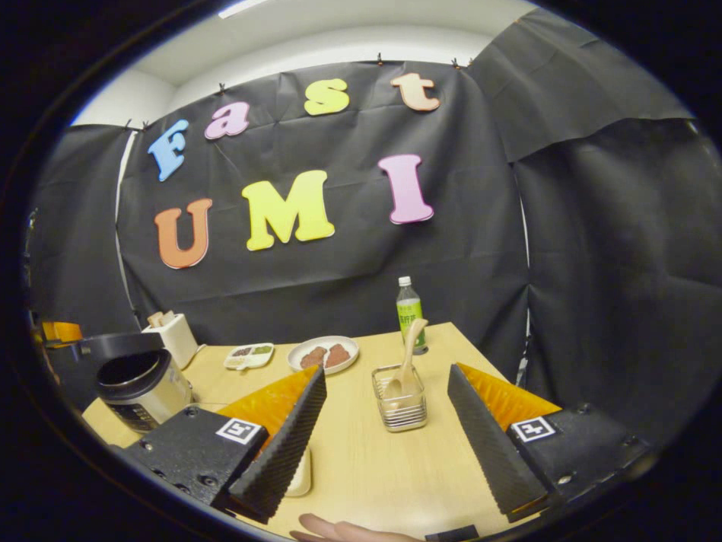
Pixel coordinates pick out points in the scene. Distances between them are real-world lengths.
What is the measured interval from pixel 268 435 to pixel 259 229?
0.935 meters

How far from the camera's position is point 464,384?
0.360 feet

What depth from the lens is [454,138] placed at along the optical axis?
817mm

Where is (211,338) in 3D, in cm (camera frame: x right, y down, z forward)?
(-65.0, 32.0, 86.9)

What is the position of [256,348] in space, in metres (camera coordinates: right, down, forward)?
(-0.359, 0.290, 0.730)

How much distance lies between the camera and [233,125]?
791 millimetres

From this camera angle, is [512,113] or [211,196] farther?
[211,196]

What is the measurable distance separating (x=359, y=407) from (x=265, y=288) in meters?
0.655

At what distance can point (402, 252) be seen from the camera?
897mm

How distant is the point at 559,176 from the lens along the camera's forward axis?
1.809 feet

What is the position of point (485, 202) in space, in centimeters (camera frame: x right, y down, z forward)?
(48.2, -30.8, 83.4)

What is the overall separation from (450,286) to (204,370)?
934mm

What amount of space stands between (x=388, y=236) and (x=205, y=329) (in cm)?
88.4

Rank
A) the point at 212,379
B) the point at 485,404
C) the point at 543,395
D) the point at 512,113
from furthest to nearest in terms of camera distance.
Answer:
the point at 543,395, the point at 512,113, the point at 212,379, the point at 485,404

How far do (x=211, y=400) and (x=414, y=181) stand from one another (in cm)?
102.4

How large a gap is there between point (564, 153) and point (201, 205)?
138.7cm

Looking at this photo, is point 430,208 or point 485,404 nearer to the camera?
point 485,404

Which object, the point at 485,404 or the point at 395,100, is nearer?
the point at 485,404

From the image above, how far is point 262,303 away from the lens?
35.49 inches

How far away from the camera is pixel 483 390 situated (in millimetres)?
99

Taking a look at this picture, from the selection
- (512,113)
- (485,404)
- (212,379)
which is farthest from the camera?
(512,113)

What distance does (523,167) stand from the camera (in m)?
0.716

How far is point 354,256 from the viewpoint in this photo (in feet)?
2.967
